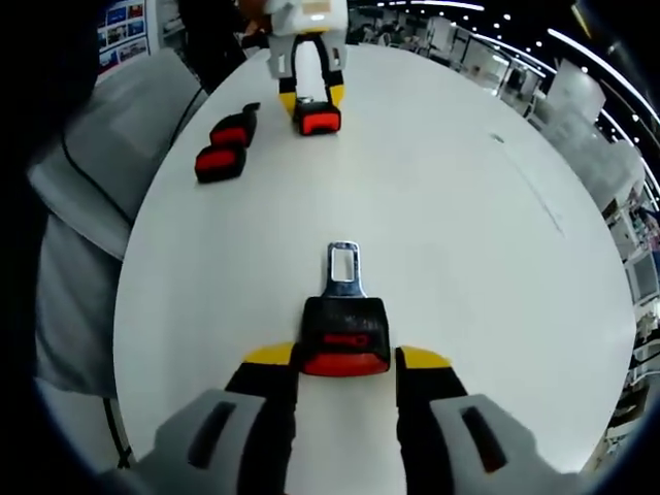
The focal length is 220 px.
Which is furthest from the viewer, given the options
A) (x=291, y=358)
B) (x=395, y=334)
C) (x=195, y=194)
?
(x=195, y=194)

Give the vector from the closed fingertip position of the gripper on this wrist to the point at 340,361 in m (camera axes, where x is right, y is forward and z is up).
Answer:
(-0.002, -0.017, 0.002)

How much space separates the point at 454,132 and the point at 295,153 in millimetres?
275

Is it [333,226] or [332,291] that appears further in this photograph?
[333,226]

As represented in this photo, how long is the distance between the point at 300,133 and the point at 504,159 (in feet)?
1.160

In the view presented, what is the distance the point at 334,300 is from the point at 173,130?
1.365 feet

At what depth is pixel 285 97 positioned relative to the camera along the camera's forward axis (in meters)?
0.215

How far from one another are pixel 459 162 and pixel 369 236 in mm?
193

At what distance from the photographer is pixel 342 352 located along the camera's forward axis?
10.9 centimetres

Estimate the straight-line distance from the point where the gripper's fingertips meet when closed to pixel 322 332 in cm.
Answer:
2.3

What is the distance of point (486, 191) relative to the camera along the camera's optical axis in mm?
224

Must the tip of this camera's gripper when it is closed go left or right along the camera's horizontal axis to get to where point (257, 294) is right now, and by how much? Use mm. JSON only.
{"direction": "left", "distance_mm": 60}

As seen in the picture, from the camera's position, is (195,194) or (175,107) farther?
(175,107)

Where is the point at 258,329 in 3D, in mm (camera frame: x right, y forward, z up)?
(-53, 134, -52)

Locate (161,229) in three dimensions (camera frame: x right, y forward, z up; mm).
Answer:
(-175, 165, 22)

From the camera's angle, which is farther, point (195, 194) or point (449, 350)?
point (195, 194)

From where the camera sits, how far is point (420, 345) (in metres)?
0.135

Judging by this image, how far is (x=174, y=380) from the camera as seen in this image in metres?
0.105

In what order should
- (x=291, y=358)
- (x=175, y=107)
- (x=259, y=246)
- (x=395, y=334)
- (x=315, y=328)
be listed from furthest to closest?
(x=175, y=107), (x=259, y=246), (x=395, y=334), (x=315, y=328), (x=291, y=358)

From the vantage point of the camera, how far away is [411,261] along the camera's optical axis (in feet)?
0.548

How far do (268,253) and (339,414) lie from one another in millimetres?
126

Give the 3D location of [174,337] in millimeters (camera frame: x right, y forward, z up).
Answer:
(-122, 121, -65)

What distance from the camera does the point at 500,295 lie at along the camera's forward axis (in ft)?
0.514

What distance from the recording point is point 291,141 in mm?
235

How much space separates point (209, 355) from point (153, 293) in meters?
0.079

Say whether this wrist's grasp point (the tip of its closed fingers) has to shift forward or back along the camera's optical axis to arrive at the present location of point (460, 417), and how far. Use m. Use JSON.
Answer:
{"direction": "back", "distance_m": 0.082}

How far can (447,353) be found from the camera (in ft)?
0.435
